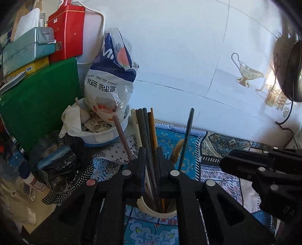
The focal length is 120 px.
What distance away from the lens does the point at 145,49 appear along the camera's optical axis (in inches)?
10.54

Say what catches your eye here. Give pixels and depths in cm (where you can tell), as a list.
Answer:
- red tin (66,33)
- plastic bag (111,78): 23.1 cm
- white tub (106,135): 25.6 cm
- white cup (146,206): 15.2 cm
- green board (37,97)

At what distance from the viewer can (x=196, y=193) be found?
64 millimetres

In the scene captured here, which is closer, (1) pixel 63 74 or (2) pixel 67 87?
(1) pixel 63 74

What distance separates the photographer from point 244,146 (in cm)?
34.9

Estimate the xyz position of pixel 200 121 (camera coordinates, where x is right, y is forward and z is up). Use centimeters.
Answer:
(16.3, 36.2, -0.1)

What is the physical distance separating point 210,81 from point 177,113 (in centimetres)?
14.6

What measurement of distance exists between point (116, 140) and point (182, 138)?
0.735 feet

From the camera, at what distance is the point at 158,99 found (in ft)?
1.162

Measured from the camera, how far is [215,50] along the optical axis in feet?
0.726

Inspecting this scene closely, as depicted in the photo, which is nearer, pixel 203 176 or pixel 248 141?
pixel 203 176

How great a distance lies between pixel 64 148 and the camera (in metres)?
0.236

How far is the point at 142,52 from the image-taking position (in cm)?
27.4

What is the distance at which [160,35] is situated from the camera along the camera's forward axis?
0.777 feet

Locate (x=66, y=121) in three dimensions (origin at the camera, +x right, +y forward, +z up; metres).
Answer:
(-0.212, 0.235, -0.001)

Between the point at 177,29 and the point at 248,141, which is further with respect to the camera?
the point at 248,141

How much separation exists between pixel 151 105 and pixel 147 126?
0.199 meters

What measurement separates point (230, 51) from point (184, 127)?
0.285 metres
